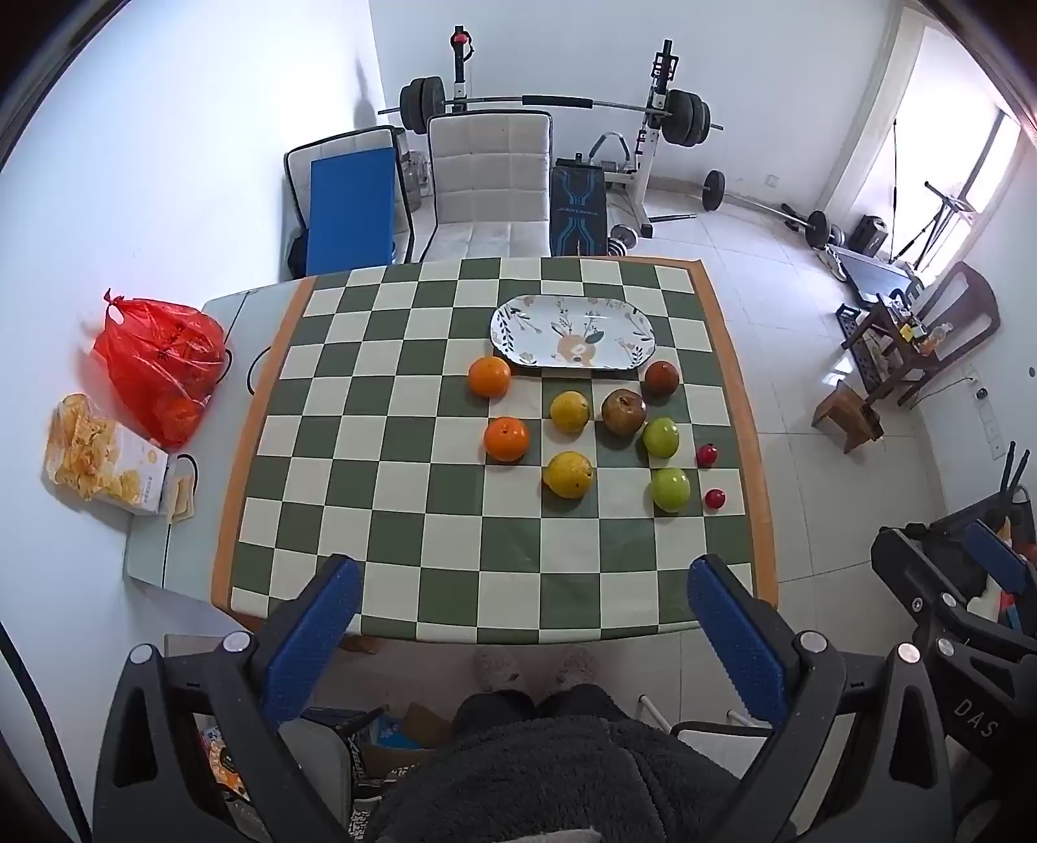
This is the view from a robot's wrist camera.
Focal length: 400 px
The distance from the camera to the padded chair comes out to 1.101 meters.
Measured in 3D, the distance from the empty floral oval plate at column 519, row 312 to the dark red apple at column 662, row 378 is 0.262 meters.
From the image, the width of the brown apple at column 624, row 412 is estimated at 0.064 meters.
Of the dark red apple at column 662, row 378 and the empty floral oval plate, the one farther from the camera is the empty floral oval plate.
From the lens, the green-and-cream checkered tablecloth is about 0.555 meters away.
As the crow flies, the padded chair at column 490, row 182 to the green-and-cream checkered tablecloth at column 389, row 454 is 1.026 meters.
